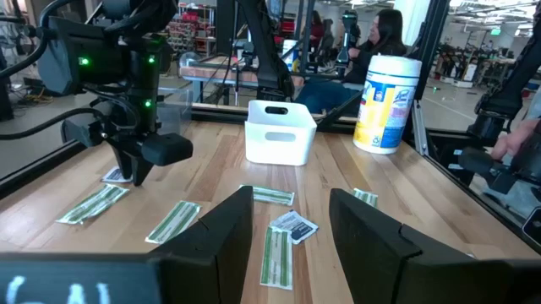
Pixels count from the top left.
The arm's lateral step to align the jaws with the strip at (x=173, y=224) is 0.140 meters to the left.
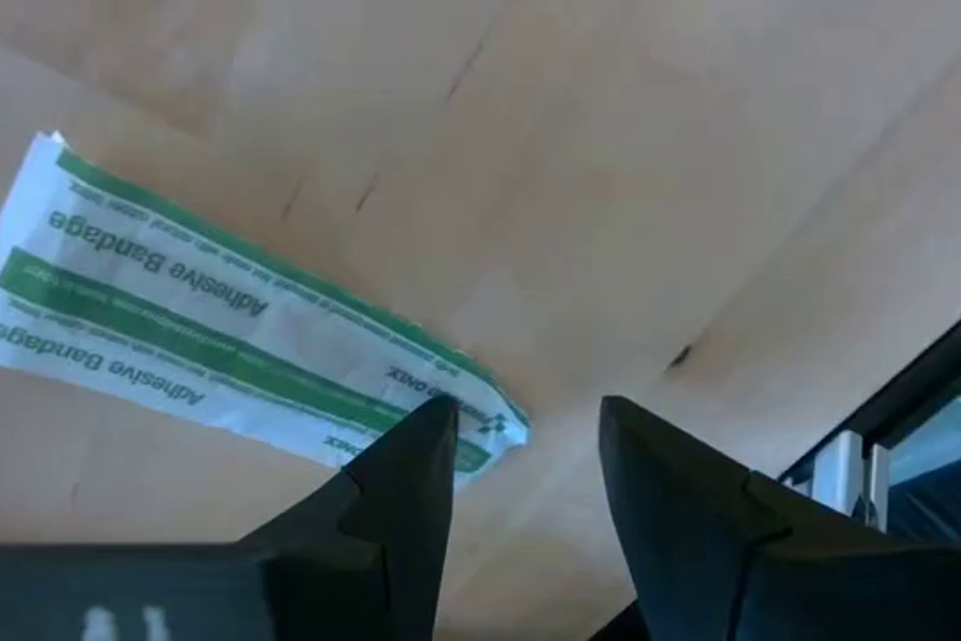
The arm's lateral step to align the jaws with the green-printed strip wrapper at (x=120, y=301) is 0.067 meters to the left.
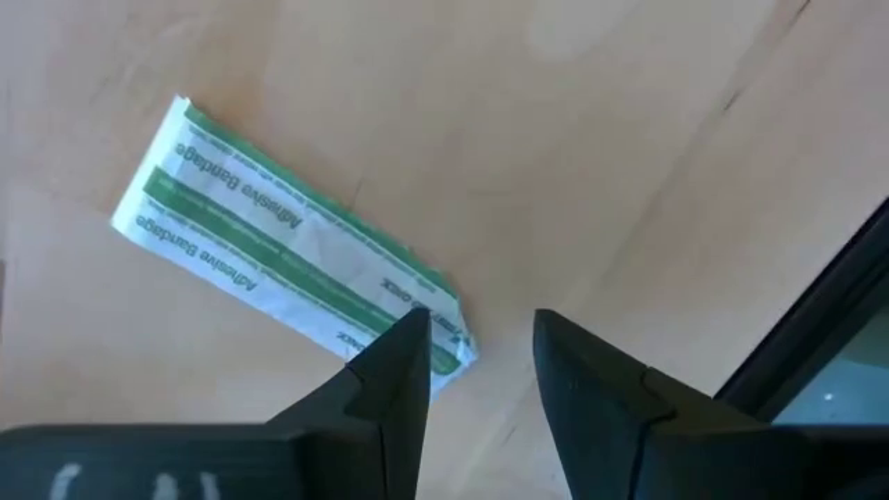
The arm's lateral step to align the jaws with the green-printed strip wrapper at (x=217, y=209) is 0.064 meters to the left.
